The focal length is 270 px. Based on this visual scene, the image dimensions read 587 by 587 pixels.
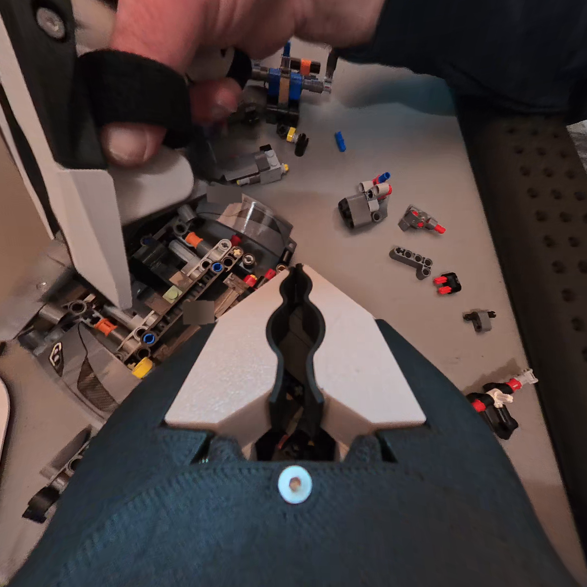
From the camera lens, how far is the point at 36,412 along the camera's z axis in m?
0.14

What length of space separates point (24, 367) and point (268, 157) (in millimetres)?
194

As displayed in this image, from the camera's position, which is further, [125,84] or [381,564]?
[125,84]

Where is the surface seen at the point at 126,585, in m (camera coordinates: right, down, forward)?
(-0.024, 0.042, 0.038)

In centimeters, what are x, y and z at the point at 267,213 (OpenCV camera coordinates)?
(-1.5, -4.8, 16.1)

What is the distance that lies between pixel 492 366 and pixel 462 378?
2.7 cm

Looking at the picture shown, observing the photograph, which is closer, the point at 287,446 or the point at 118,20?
the point at 118,20

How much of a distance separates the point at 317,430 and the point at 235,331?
0.277ft

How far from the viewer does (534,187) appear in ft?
0.71

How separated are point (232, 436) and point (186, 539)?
2.3cm

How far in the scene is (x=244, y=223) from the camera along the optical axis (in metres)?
0.15

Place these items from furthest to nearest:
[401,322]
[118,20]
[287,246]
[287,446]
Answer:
[401,322] > [287,246] > [287,446] > [118,20]

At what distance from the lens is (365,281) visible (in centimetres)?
19.6

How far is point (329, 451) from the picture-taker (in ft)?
0.47

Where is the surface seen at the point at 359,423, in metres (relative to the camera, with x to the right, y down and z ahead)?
(0.016, 0.031, 0.063)

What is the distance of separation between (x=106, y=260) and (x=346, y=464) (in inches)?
4.63

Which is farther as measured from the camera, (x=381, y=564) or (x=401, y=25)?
(x=401, y=25)

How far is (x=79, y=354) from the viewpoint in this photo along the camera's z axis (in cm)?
12.7

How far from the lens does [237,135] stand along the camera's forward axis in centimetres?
21.4

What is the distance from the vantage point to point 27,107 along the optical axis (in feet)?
0.29

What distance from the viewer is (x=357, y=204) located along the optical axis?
7.68 inches

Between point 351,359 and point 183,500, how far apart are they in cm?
5.2

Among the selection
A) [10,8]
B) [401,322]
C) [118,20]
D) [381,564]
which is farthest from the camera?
[401,322]
